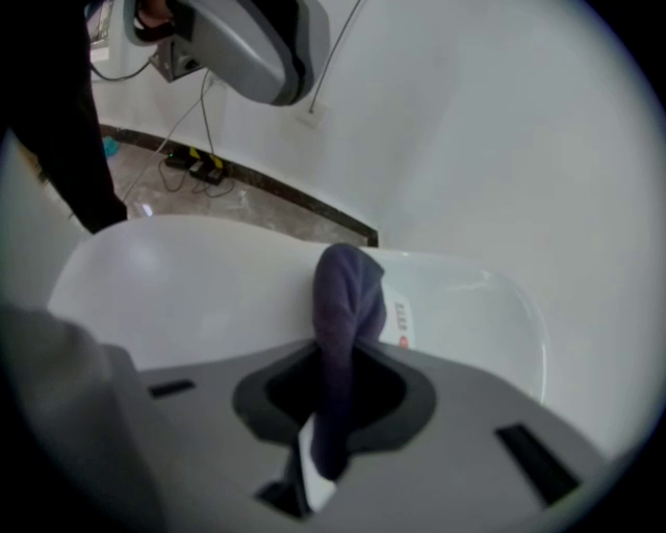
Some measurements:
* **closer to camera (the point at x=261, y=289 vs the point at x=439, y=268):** the point at x=261, y=289
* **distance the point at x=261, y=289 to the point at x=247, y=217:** 57 centimetres
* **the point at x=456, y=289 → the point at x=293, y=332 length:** 20 centimetres
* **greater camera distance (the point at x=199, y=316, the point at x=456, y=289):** the point at x=456, y=289
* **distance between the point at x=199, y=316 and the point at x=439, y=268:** 26 centimetres
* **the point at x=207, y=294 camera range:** 10 centimetres
